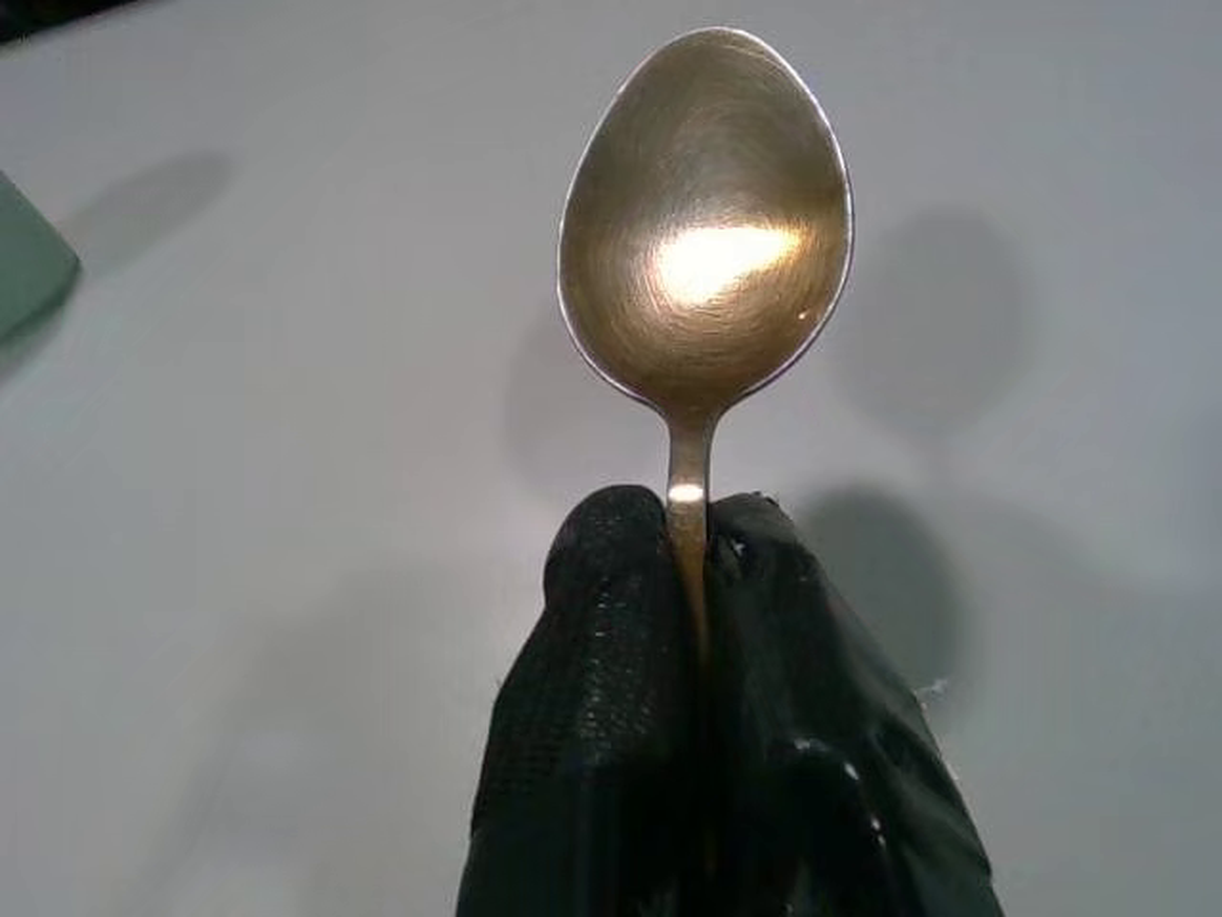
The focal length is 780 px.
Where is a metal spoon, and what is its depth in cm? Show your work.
Pixel: (707, 230)
Endpoints: (559, 293), (780, 372)
Size in pixels = sqrt((780 - 559)^2 + (372 - 293)^2) = 235 px
True size: about 3.6 cm
Depth = focal length * true size / size in pixels = 780 * 3.6 / 235 = 11.9 cm
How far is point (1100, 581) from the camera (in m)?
0.14
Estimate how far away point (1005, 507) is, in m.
0.15
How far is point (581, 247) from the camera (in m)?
0.12
